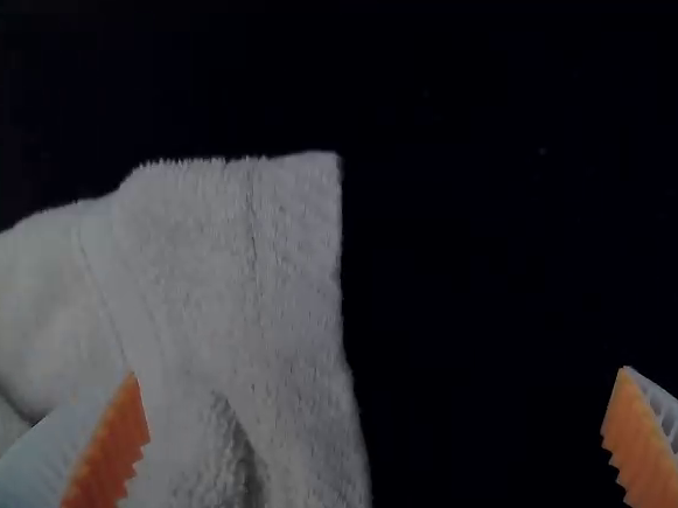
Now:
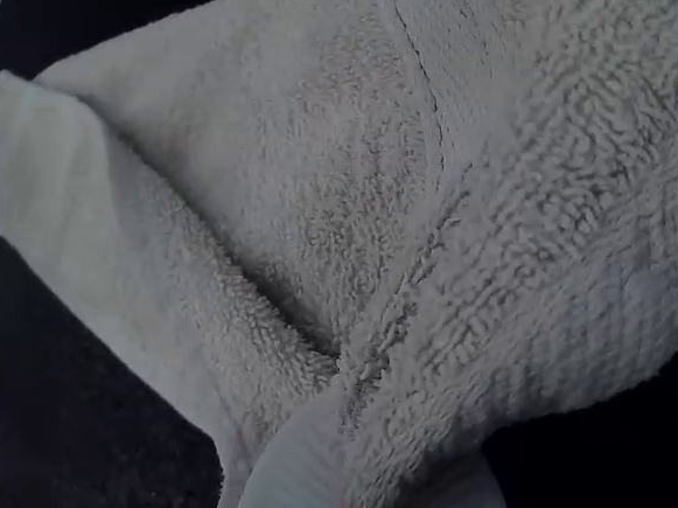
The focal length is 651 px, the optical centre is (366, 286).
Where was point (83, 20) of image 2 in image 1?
out of view
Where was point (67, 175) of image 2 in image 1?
out of view
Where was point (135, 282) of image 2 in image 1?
out of view
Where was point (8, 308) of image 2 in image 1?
out of view
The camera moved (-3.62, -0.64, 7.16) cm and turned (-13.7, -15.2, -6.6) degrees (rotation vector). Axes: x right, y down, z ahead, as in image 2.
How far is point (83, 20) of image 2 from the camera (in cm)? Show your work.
Same point in image 1: out of view, so can't triangulate
Depth by eye: about 28.5 cm
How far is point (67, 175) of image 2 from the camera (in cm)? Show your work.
Same point in image 1: out of view, so can't triangulate
Depth by eye: about 22.3 cm
